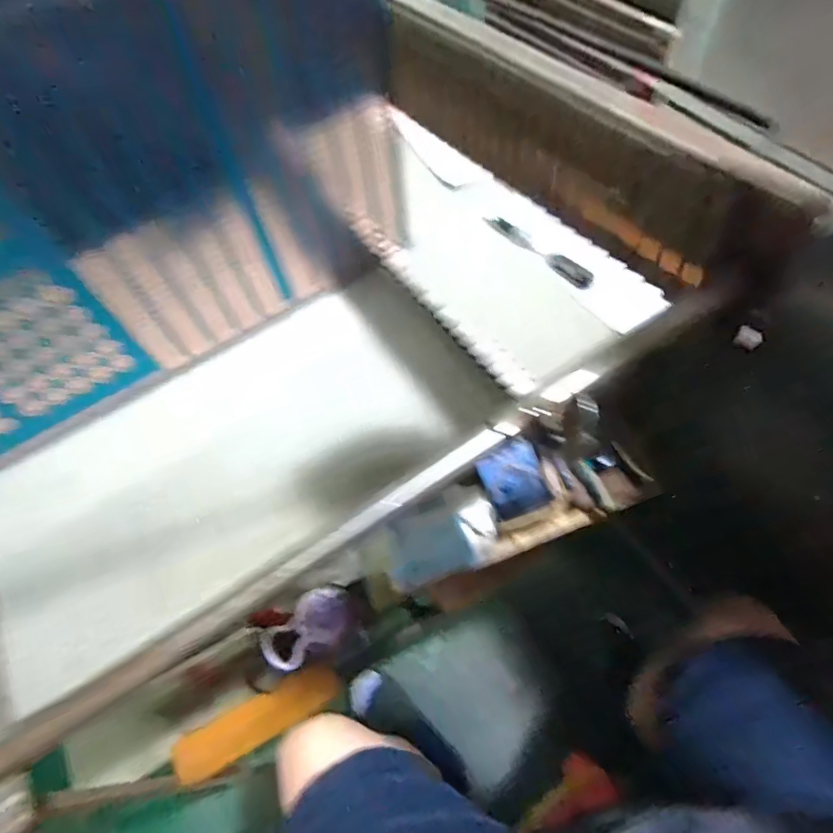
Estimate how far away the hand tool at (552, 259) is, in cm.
51.1
